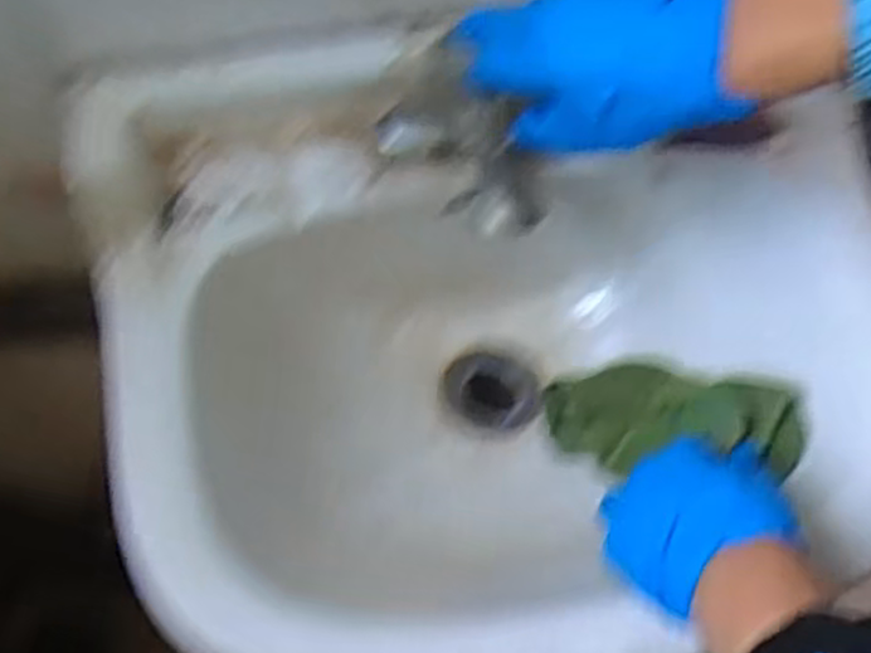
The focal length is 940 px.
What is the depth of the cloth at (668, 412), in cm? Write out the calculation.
Endpoints: (544, 420), (806, 423)
Actual size: about 17.1 cm
Size in the image = sqrt((806 - 544)^2 + (423 - 420)^2) = 262 px
Depth = focal length * actual size / size in the image = 940 * 17.1 / 262 = 61.4 cm
